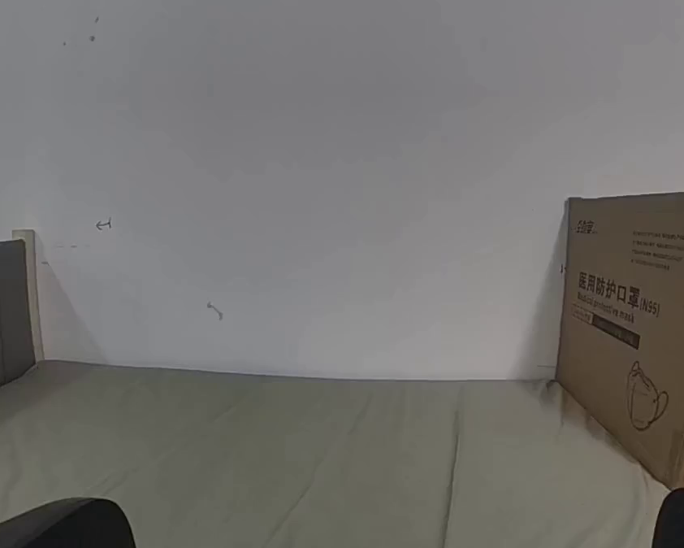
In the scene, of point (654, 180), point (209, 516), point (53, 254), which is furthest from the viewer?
point (53, 254)

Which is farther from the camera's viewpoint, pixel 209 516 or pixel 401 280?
pixel 401 280

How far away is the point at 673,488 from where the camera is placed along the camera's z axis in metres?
0.577

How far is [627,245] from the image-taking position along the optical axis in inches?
32.13

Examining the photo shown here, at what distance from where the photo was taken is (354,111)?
112.4cm

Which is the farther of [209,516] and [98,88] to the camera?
[98,88]

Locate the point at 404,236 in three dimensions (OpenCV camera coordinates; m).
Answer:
(0.156, -0.095, 1.154)

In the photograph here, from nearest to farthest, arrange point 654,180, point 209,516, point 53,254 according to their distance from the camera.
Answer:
point 209,516 < point 654,180 < point 53,254

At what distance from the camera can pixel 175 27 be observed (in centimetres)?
111.7

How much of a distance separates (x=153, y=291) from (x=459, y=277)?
818 mm

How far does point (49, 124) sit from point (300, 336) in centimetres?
97.6

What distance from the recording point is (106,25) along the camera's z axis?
1.125 meters

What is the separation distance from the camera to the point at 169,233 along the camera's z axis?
46.69 inches

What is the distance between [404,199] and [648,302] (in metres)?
0.629

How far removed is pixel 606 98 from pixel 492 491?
104.3cm

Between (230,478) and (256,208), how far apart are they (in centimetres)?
69.0

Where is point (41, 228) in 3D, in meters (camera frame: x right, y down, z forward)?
(-0.899, -0.135, 1.204)

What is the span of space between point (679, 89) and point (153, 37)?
1.509 metres

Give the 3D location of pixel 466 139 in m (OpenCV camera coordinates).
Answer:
(0.312, -0.344, 1.115)

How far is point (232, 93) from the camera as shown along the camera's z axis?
3.719 ft

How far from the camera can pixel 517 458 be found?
2.424 ft

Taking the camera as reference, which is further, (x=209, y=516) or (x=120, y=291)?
(x=120, y=291)

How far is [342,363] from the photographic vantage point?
120.0cm
